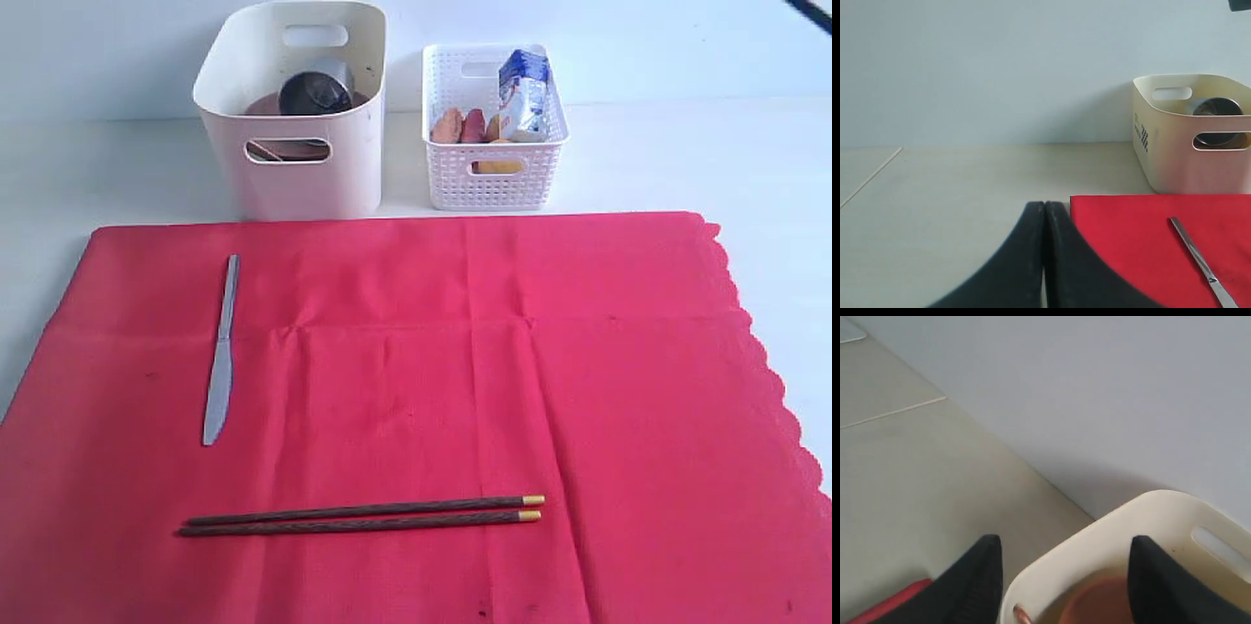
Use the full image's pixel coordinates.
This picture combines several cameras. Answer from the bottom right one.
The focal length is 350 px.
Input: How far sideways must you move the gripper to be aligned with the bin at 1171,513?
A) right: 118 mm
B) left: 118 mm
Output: A) right: 118 mm
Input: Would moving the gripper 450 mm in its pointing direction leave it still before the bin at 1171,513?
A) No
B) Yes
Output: A) No
